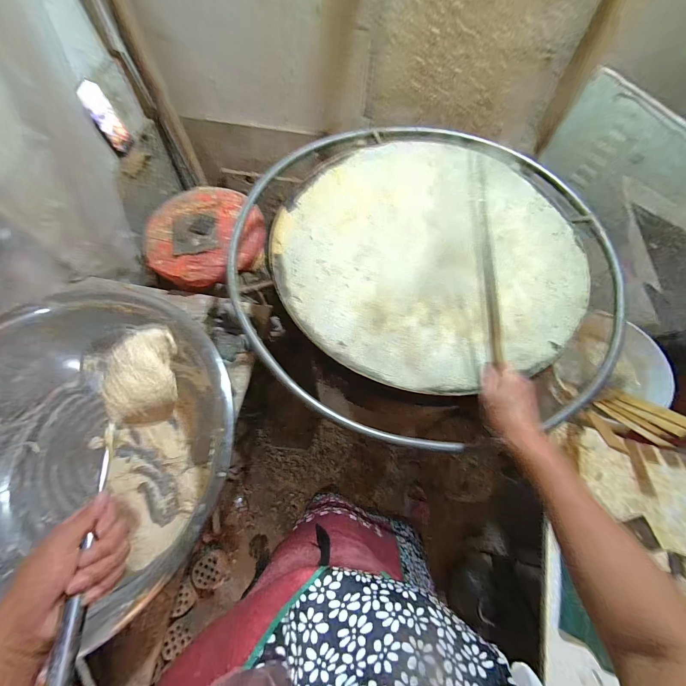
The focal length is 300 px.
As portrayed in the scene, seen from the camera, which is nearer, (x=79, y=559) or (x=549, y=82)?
(x=79, y=559)

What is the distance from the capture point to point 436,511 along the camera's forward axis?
1.15 metres

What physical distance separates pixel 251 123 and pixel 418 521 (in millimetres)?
1537

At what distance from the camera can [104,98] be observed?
0.81 m

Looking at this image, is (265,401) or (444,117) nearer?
(444,117)

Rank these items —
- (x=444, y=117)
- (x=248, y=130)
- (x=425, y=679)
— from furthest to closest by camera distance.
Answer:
1. (x=248, y=130)
2. (x=444, y=117)
3. (x=425, y=679)

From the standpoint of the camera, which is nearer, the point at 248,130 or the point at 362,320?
the point at 362,320

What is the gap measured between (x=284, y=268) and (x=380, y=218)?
0.767ft

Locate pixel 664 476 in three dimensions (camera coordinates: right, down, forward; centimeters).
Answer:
(66.7, 27.6, 63.0)

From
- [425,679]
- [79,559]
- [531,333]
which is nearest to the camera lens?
[425,679]

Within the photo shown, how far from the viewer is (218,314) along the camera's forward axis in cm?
77.8

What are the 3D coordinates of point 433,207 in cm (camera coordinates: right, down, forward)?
(19.6, -29.3, 65.7)

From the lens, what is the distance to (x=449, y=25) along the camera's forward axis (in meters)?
0.72

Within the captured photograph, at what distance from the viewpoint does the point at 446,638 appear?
0.686 feet

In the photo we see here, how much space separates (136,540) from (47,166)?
0.88m

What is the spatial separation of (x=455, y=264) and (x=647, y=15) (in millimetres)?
747

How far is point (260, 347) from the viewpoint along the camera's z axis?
55.7cm

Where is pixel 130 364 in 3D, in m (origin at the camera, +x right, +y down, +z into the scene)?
(-0.274, 0.027, 0.391)

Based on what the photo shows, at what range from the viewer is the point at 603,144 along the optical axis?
2.554ft

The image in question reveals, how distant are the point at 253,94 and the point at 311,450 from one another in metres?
1.28

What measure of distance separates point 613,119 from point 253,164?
1066mm

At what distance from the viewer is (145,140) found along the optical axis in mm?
938

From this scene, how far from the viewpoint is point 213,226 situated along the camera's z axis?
2.686ft
